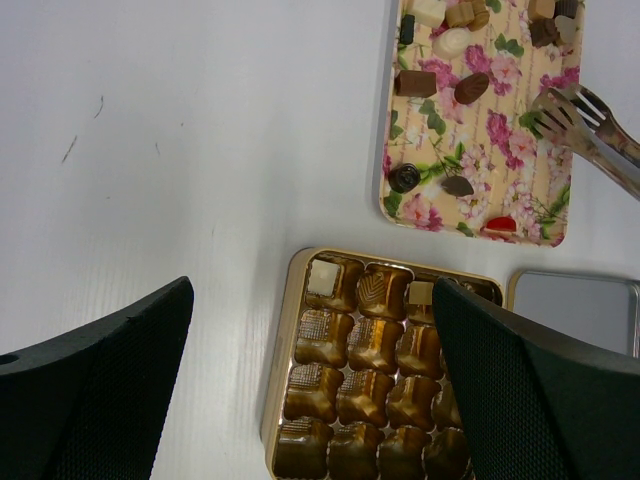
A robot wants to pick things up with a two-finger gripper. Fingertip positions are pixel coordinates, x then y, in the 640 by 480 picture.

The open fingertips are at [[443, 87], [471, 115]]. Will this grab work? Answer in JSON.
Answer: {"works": false, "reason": "slips"}

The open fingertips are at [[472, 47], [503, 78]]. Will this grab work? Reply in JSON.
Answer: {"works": false, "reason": "misses"}

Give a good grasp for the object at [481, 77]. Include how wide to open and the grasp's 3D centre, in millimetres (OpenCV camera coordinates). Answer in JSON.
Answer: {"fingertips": [[453, 72], [483, 105]], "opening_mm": 44, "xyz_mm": [146, -152, 387]}

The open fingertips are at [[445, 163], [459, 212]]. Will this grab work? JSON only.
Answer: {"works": true}

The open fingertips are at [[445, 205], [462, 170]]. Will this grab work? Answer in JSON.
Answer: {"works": true}

